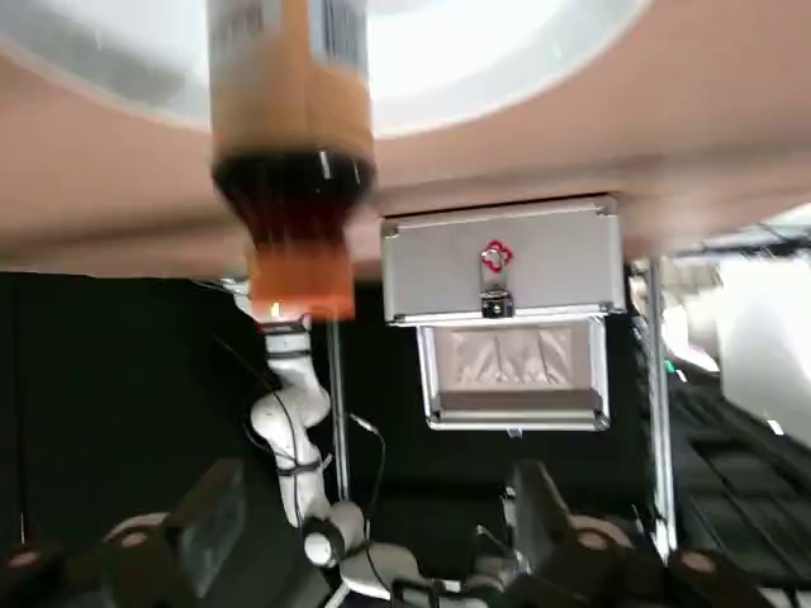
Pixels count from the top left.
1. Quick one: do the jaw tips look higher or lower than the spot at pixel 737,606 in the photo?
Higher.
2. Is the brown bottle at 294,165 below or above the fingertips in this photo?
Above.
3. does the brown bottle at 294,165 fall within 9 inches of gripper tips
Yep.
